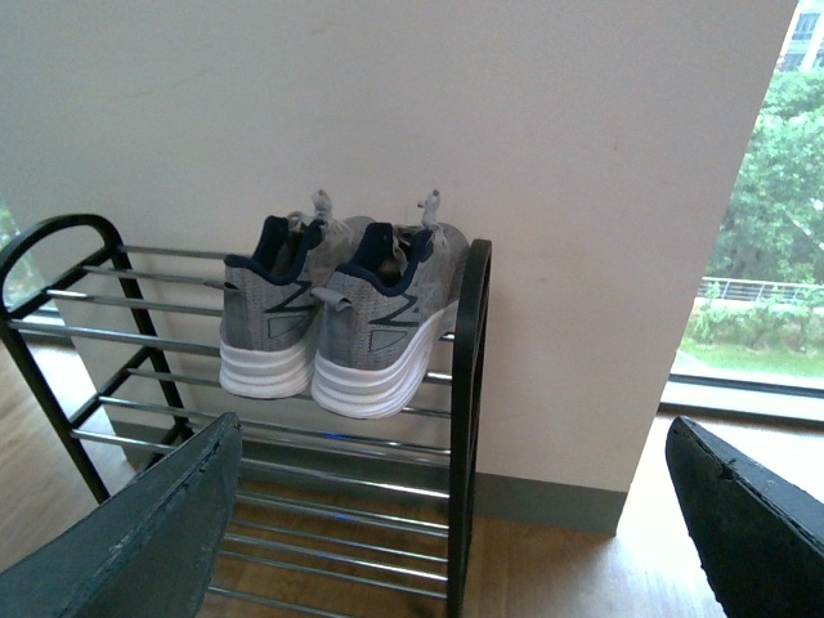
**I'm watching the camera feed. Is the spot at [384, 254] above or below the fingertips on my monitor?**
above

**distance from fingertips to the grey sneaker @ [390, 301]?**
26.0 cm

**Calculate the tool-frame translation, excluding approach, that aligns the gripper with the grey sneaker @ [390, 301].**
left 2.4 cm, then down 10.2 cm

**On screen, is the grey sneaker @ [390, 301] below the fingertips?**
no

